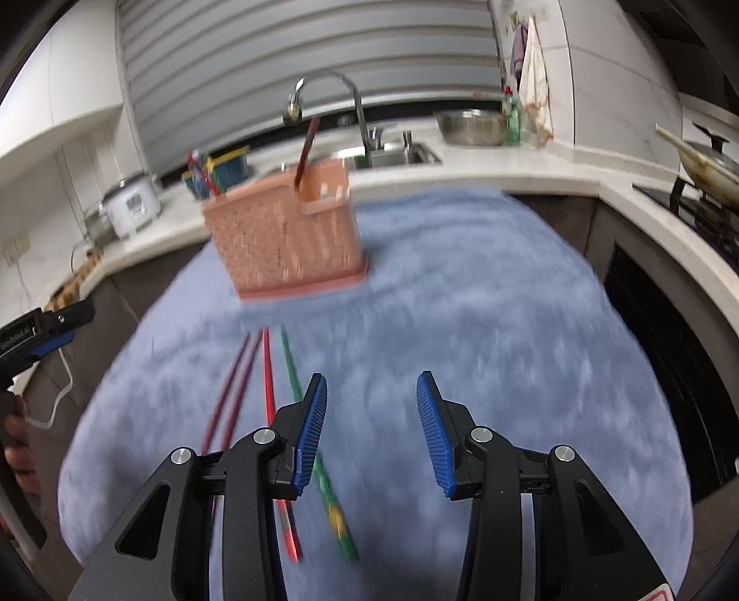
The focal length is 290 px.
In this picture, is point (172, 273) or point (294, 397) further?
point (172, 273)

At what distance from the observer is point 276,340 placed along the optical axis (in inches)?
11.49

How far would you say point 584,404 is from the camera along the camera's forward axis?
0.548 feet

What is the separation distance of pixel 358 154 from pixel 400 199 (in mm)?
511

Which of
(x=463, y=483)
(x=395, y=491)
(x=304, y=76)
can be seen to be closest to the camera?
(x=463, y=483)

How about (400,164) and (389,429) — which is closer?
(389,429)

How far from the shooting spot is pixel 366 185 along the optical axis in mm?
533

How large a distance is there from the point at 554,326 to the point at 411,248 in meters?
0.215

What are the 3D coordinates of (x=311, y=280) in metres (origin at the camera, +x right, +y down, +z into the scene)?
(-0.073, -0.037, 0.341)

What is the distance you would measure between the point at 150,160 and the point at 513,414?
1.675 m

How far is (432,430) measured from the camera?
0.089 metres

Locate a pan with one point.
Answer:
(702,161)

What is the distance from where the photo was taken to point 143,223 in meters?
0.844

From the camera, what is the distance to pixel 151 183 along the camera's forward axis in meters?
0.848

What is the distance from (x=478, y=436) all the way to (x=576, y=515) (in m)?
0.039

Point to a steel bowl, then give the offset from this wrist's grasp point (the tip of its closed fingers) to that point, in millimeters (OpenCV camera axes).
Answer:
[471,124], offset (299, -594, 559)

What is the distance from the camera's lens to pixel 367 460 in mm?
181

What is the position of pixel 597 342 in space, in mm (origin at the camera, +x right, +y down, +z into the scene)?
(208, 29, 202)

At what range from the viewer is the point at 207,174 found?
1.029 feet
